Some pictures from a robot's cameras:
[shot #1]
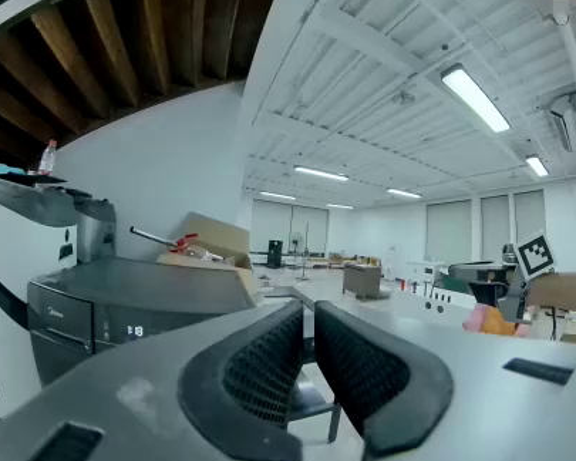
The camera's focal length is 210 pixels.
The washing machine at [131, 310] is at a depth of 0.42 m.
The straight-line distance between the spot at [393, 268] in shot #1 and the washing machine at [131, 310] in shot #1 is 5.66 m.
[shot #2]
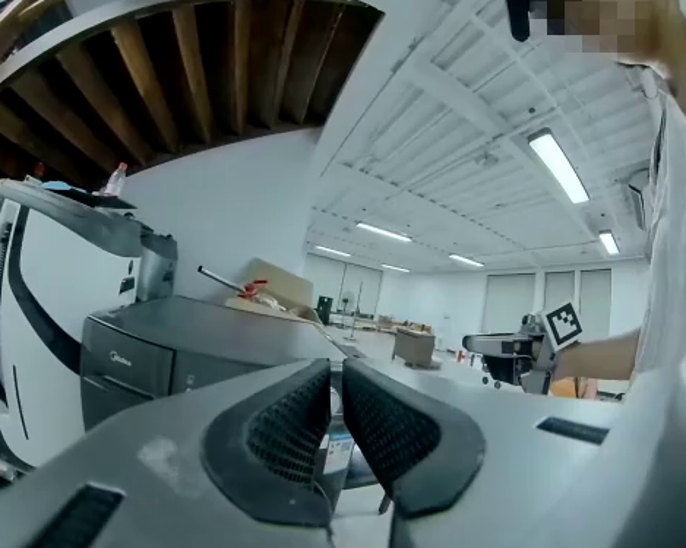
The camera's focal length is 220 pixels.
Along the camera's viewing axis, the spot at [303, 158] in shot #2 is 1.84 m out.
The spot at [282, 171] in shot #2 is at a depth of 1.77 m.
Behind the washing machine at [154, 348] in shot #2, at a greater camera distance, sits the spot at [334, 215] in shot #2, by 3.88 m.
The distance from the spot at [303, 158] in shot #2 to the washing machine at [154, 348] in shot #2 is 1.96 m.
